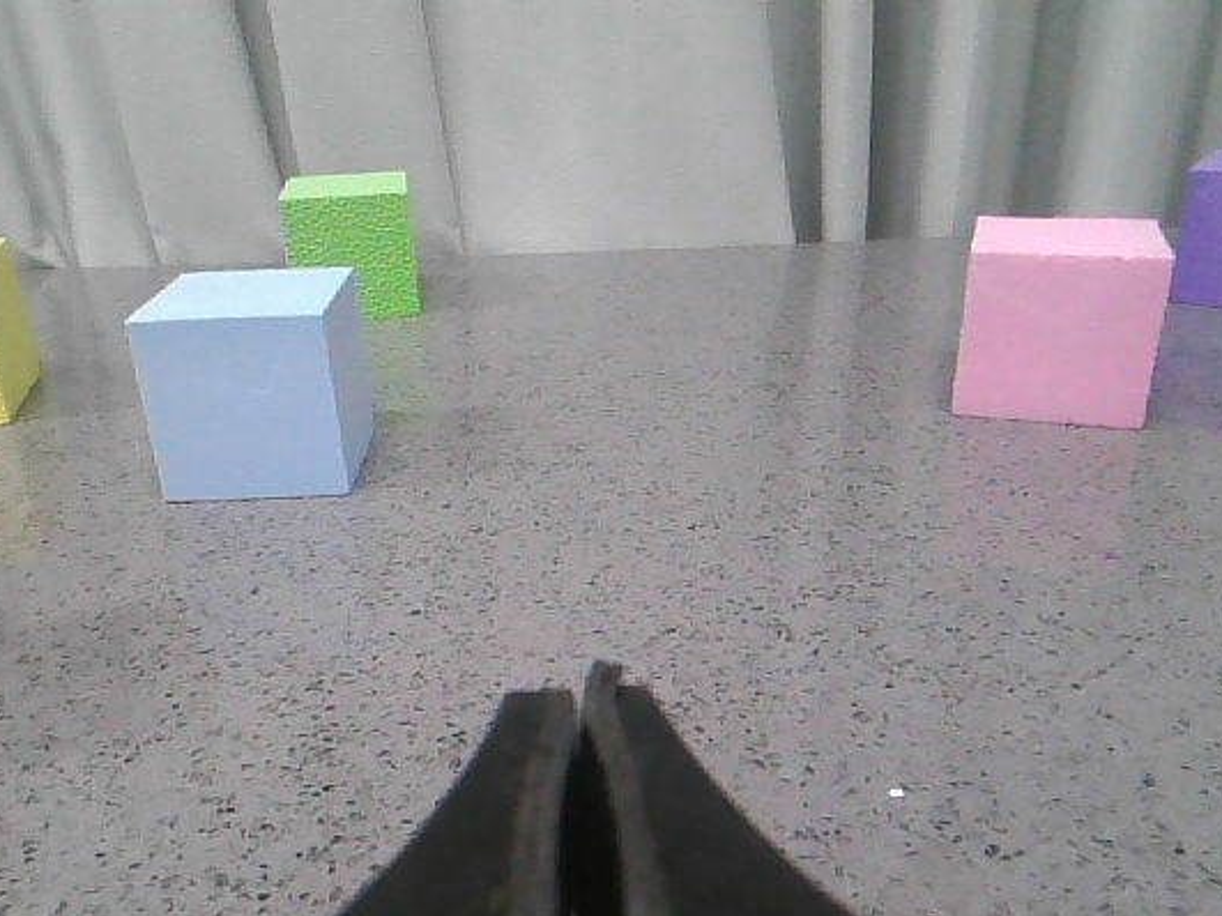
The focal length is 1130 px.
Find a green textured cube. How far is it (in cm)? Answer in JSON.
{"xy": [346, 217], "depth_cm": 53.8}
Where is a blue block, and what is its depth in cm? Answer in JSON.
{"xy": [247, 357], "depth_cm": 35.0}
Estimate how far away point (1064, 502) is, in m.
0.344
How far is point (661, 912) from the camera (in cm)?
7.4
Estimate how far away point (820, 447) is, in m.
0.390
